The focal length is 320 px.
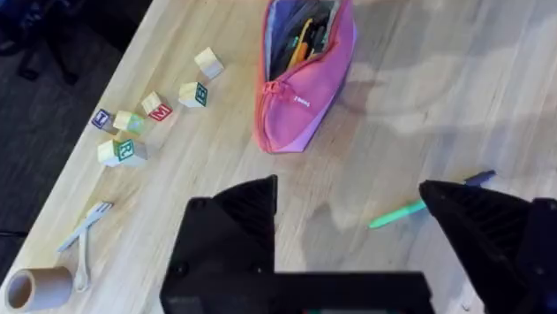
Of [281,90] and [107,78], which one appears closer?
[281,90]

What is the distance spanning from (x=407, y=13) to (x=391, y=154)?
0.204 m

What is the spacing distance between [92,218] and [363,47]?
48.0cm

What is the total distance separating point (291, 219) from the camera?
413mm

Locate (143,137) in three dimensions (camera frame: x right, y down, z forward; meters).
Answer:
(-0.222, -0.032, 0.527)

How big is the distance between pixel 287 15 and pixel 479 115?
269mm

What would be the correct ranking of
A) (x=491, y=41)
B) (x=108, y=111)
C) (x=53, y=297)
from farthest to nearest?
(x=108, y=111) > (x=53, y=297) > (x=491, y=41)

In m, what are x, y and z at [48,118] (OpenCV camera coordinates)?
(-1.394, -0.230, 1.946)

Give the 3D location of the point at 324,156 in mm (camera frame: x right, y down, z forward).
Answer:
(61, -1, 425)

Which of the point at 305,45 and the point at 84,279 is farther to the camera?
the point at 84,279

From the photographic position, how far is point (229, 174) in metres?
0.460

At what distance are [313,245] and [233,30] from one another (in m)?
0.365

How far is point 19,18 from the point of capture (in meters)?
1.679

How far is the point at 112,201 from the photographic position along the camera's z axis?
1.674 feet

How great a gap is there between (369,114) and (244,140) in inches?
7.00

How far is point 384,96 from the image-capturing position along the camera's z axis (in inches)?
16.65

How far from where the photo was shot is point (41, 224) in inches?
21.37

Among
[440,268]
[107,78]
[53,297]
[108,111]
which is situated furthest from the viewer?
[107,78]

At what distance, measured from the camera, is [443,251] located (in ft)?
1.153

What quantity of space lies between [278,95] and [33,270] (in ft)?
1.417

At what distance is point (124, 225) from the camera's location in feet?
1.612

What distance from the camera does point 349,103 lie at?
0.435 m

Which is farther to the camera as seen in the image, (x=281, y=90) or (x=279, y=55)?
(x=279, y=55)
